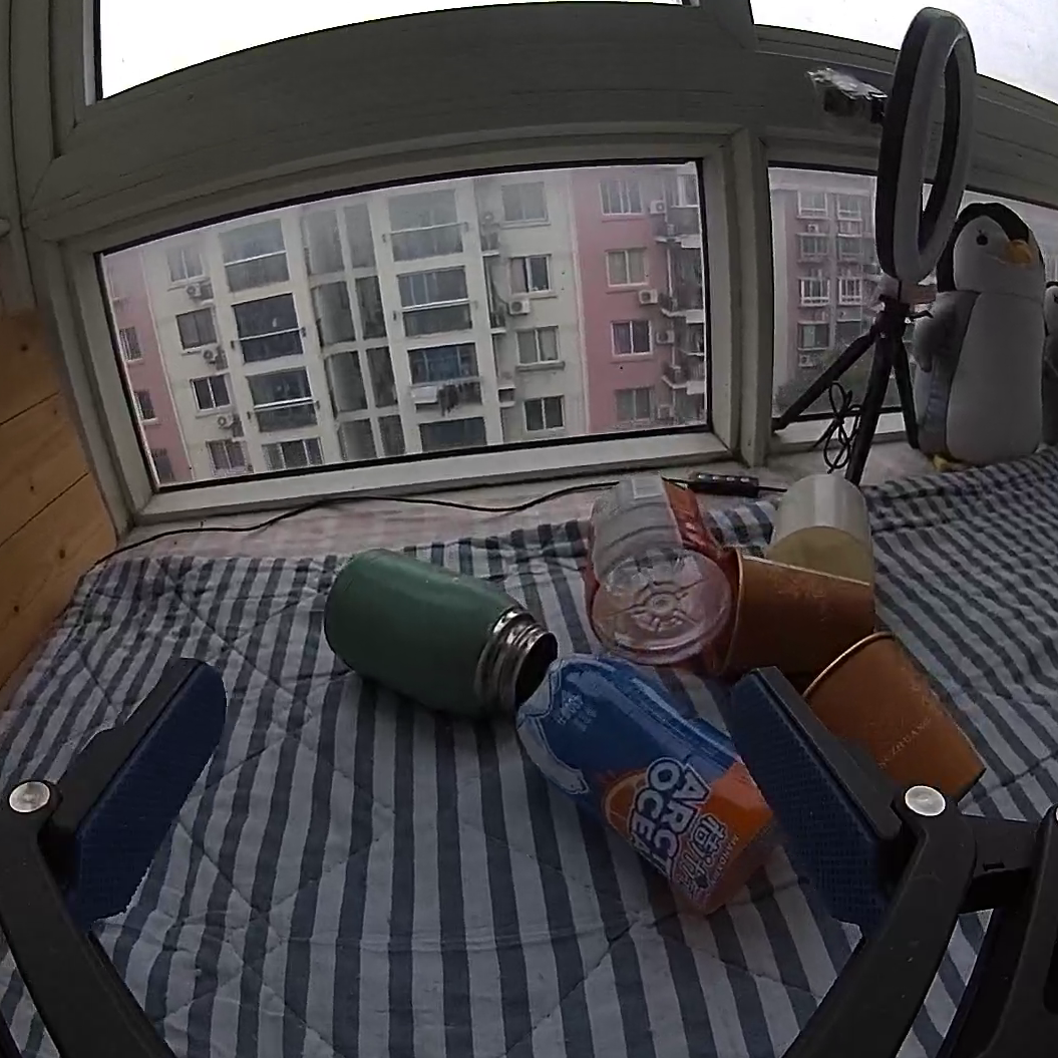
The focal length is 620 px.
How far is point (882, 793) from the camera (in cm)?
6.5
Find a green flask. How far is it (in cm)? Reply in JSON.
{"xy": [445, 639], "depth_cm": 31.5}
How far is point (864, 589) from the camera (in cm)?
29.7
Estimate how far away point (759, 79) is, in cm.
44.4
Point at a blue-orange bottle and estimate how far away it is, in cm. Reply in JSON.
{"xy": [663, 779], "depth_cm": 21.1}
